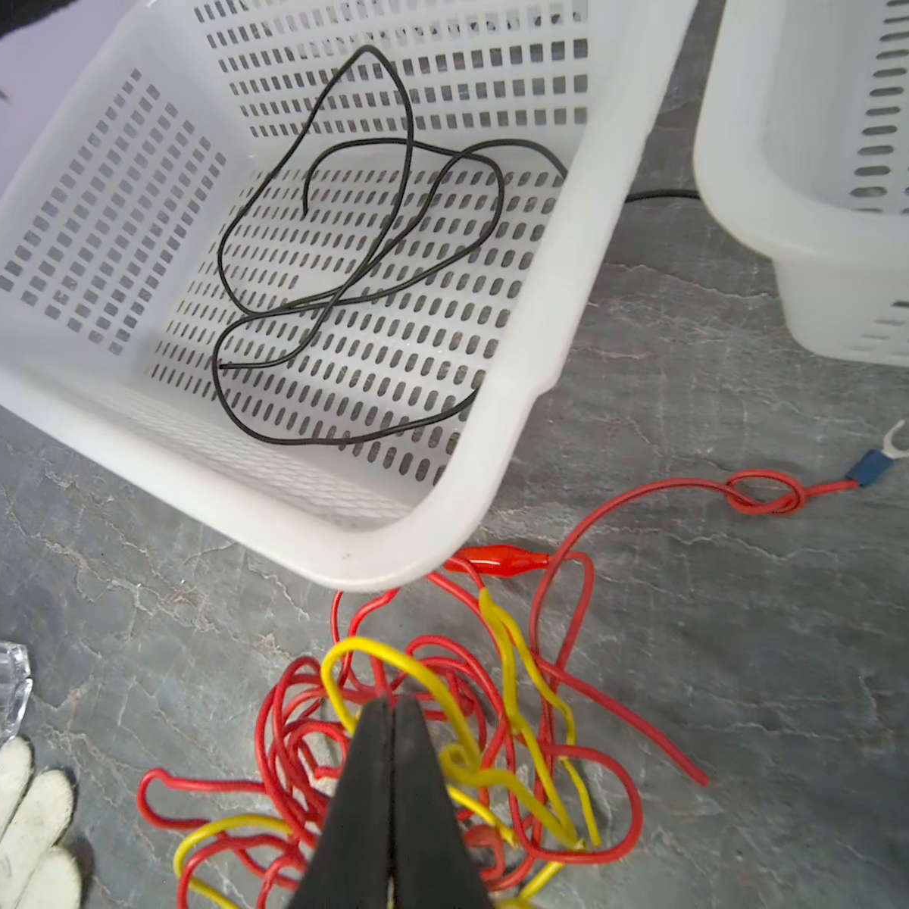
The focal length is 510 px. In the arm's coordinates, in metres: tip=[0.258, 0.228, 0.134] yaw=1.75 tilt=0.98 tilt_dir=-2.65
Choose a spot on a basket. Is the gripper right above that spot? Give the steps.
Basket: pixel (84, 317)
Where the gripper would land: (381, 728)
Gap right in the image: about -0.250 m
Gap up in the image: about 0.220 m
Image right, in the arm's axes = (cos(yaw), sin(yaw)) = (cos(1.75), sin(1.75)) = (-0.178, 0.984)
Image up, in the arm's axes = (-sin(yaw), cos(yaw)) = (-0.984, -0.178)
Move = gap right * image right + gap up * image up = -0.250 * (-0.178, 0.984) + 0.220 * (-0.984, -0.178) = (-0.172, -0.285) m
Target = tip + move = (0.258, 0.228) + (-0.172, -0.285) = (0.086, -0.057) m
Length of the move = sqrt((-0.172)^2 + (-0.285)^2) = 0.333 m
Lined up (within 0.02 m)? 0.333 >= 0.02, so no
